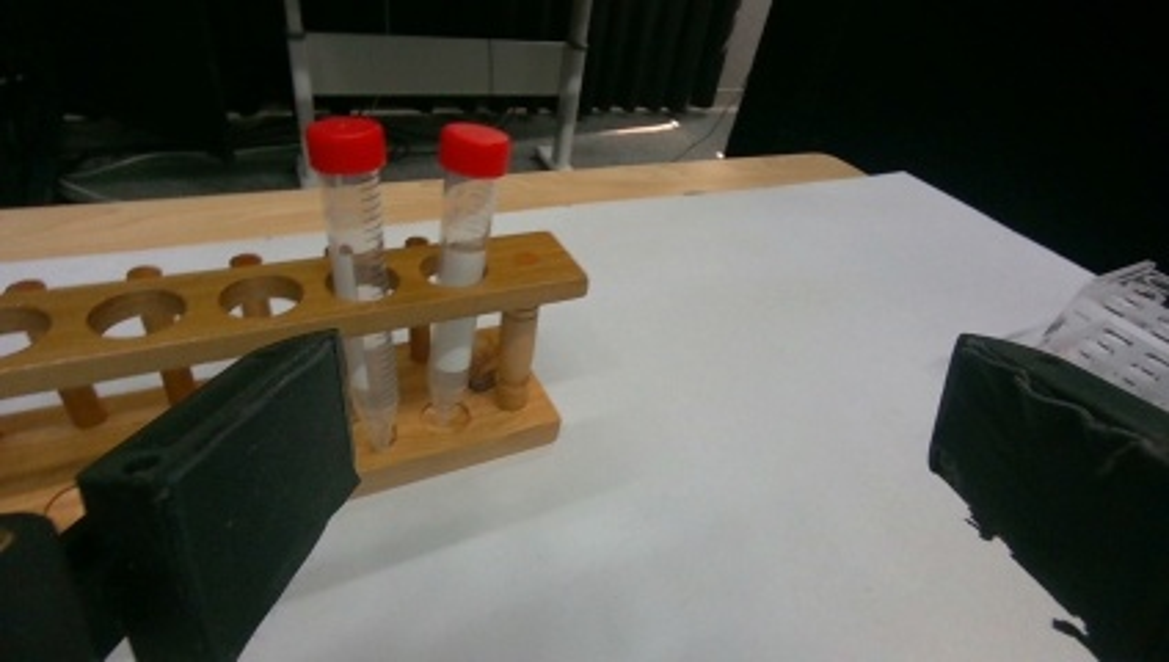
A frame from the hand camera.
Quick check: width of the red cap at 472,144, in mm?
roughly 20 mm
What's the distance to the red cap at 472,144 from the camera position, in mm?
roughly 175 mm
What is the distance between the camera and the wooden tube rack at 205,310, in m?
roughly 0.169 m
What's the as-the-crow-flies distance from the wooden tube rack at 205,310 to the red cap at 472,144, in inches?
roughly 3.5 in
